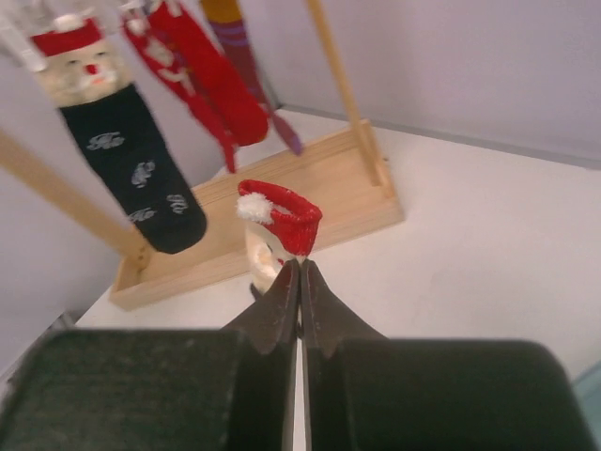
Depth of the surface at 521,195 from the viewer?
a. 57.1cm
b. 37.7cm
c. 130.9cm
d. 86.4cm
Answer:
a
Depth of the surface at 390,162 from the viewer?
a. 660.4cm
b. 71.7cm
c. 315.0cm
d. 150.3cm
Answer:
b
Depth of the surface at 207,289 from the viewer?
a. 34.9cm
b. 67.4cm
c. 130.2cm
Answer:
b
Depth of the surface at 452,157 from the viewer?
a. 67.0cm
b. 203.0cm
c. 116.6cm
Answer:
a
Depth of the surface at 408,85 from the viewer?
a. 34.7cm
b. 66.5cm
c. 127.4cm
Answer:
b
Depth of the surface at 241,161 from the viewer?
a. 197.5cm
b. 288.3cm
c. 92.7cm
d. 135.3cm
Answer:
c
